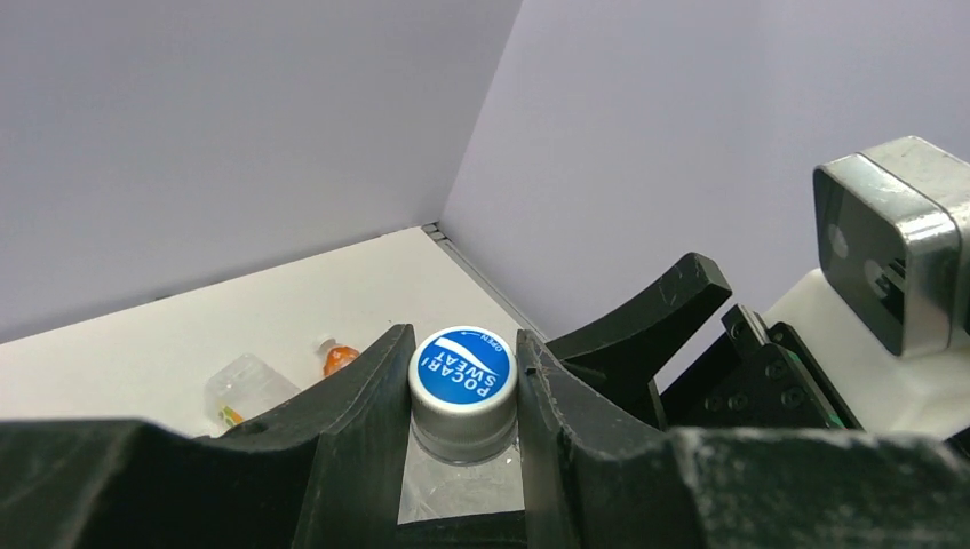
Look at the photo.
In this image, the depth of the blue label at (462, 360) is roughly 13 centimeters.
